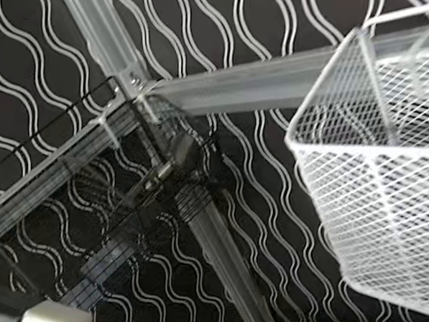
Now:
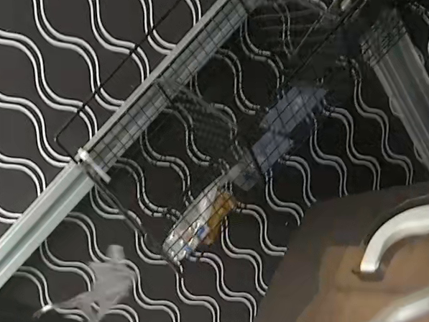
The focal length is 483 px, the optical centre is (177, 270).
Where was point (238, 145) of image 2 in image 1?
[62, 283]
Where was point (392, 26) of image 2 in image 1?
[199, 195]
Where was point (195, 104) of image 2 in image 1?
[20, 244]
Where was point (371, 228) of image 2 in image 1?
out of view
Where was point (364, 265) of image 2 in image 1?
out of view
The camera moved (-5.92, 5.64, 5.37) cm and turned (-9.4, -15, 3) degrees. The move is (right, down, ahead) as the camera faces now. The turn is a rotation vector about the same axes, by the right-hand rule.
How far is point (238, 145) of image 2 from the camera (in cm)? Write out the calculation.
Match in image 1: (62, 283)
Lens distortion: small, but non-square pixels can throw off triangulation
Depth by eye ≈ 59.4 cm
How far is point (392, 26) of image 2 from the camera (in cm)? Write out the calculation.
Match in image 1: (199, 195)
Lens distortion: small, but non-square pixels can throw off triangulation
Depth by eye ≈ 57.1 cm
